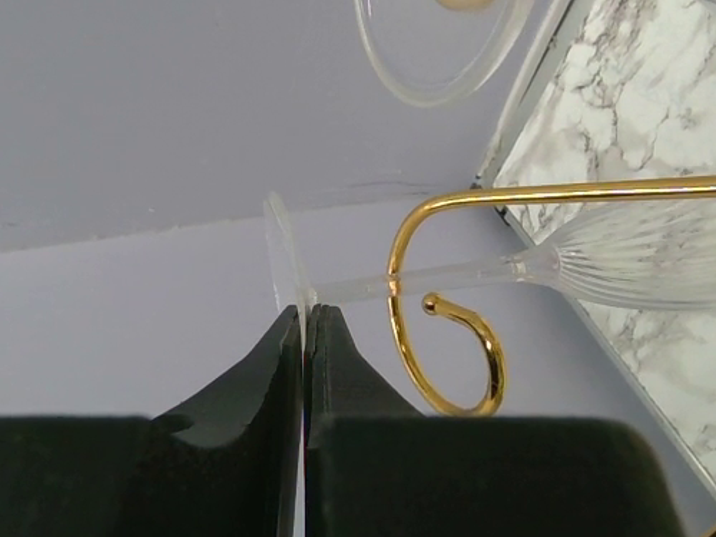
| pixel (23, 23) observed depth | 36.3 centimetres |
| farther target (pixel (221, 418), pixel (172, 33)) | Pixel (172, 33) |
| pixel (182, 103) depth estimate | 45.7 centimetres |
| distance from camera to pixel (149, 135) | 46.6 centimetres |
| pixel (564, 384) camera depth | 53.5 centimetres |
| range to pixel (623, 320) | 50.5 centimetres |
